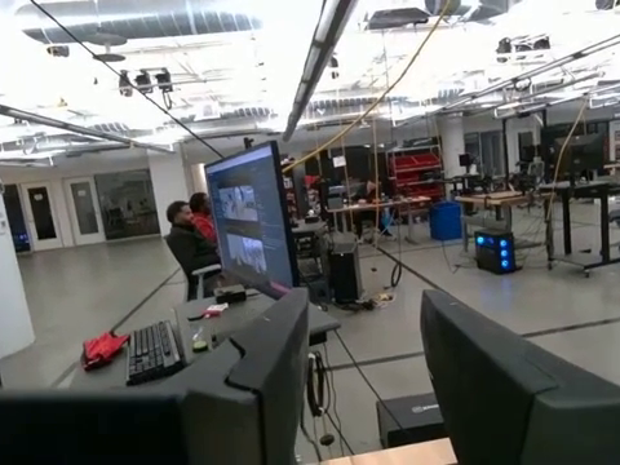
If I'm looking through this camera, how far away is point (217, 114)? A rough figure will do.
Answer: 224 in.
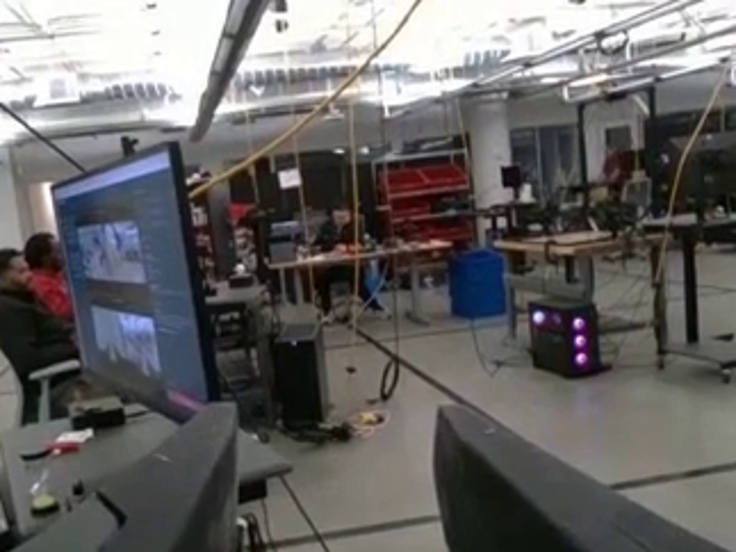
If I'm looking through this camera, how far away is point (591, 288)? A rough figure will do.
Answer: 214 in.
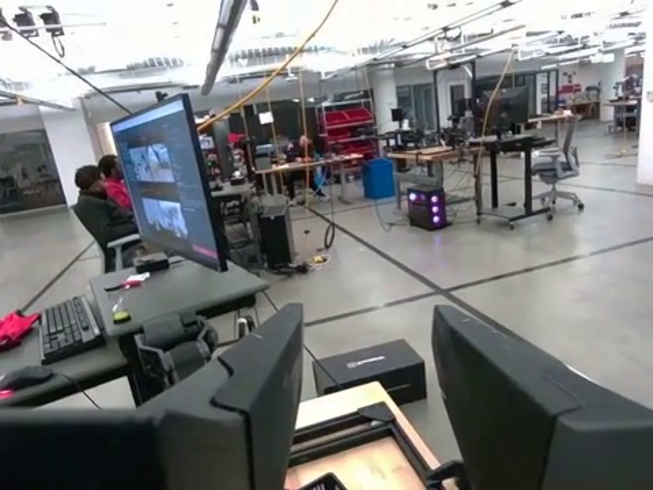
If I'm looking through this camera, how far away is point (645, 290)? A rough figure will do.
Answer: 122 in.
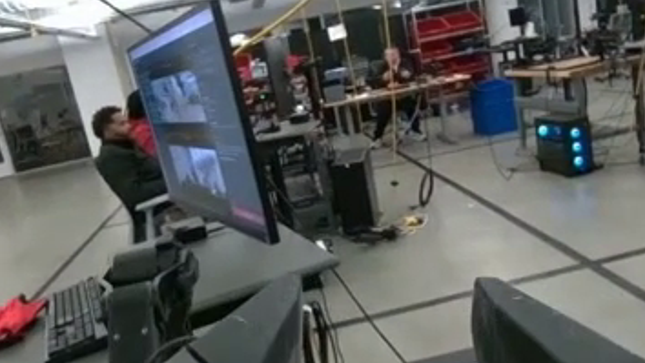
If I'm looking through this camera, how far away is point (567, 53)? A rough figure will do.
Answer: 224 in.
